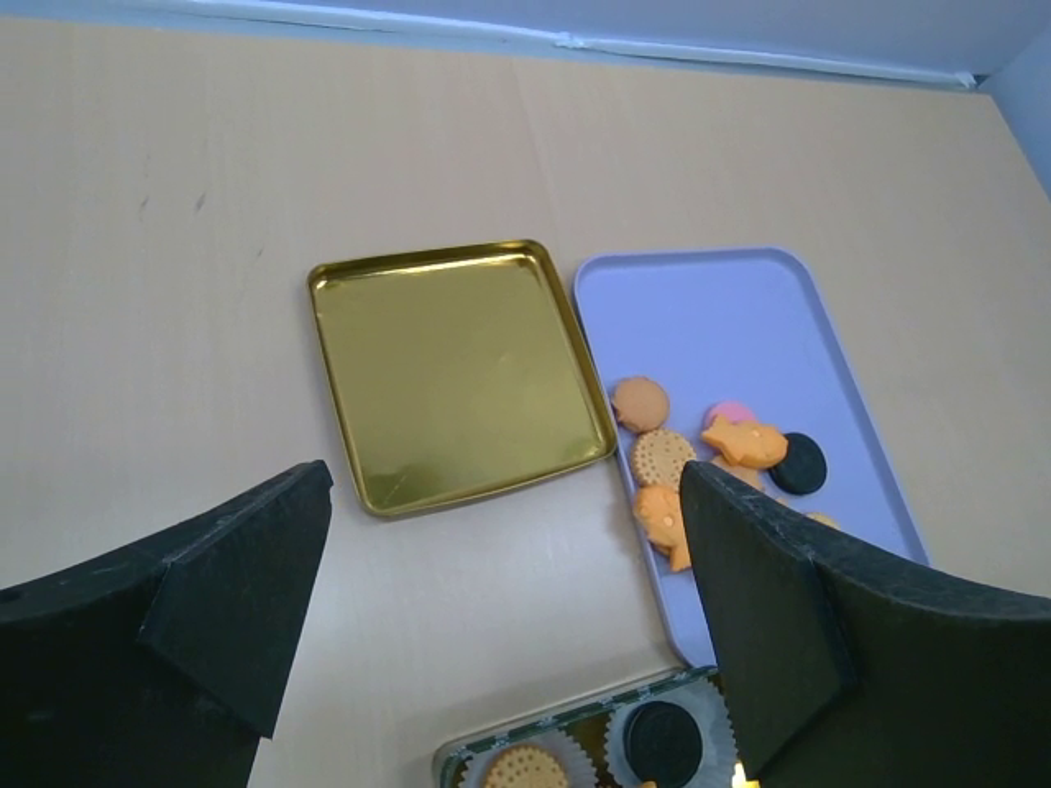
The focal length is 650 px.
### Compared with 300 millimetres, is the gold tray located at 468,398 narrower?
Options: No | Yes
Yes

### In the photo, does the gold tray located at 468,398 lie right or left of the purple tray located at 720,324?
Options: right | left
left

